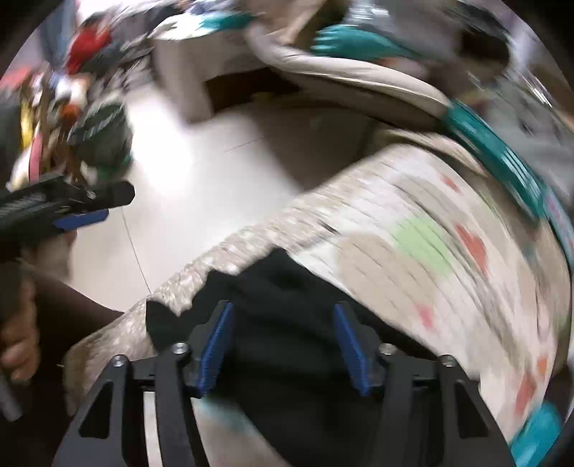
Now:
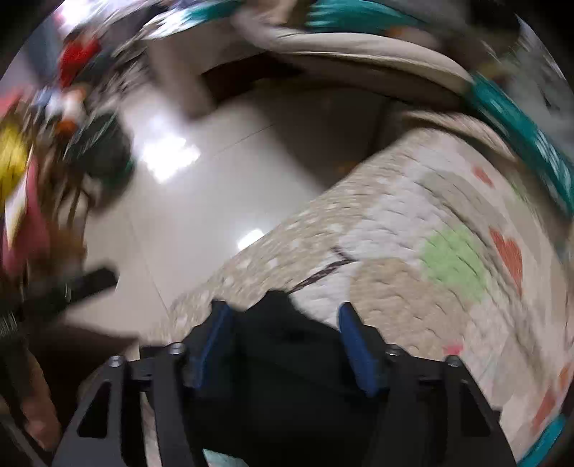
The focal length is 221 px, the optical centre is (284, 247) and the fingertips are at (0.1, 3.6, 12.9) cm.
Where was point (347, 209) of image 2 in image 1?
[332, 199]
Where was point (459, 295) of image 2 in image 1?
[429, 271]
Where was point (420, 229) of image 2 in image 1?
[394, 217]
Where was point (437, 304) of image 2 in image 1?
[410, 275]
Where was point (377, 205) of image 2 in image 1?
[359, 197]
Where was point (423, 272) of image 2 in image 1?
[397, 248]
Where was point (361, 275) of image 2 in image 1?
[346, 246]
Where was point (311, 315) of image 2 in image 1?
[308, 268]
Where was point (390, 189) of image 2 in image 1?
[370, 187]
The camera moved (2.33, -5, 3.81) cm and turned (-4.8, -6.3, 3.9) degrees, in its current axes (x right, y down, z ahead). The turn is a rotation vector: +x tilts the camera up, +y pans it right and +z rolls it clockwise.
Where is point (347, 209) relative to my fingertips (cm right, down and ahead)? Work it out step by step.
Match in image 1: (332, 199)
Lens distortion: small
Without the rotation = (332, 199) rotated by (4.8, 6.3, -3.9) degrees = (355, 173)
Disparity in y = 173 - 209 = -36 px
Pixels from centre = 173 - 247 = -74 px
Depth = (focal length * move down - pixels from centre * move ahead) / disparity = (221 * (-5) - (-74) * 3.81) / (-36) = (-1105 - (-281.94)) / (-36) = -823.06 / (-36) = 22.9 cm
Right of the camera ~ 6.8 cm
Down from the camera ~ -4.0 cm
Offset = (right, down, depth) - fingertips = (6.8, -4.0, 22.9) - (0.1, 3.6, 12.9) = (6.7, -7.6, 10.0) cm
Is that point where the fingertips would close? no
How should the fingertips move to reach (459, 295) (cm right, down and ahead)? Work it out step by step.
Match in image 1: (429, 271)
Lens distortion: too large to triangulate
Depth ~ 16.4 cm
Right of the camera ~ 17.4 cm
Down from the camera ~ 4.8 cm
Offset = (right, down, depth) - fingertips = (17.4, 4.8, 16.4) - (0.1, 3.6, 12.9) = (17.3, 1.2, 3.5) cm
Is that point where the fingertips would close? no
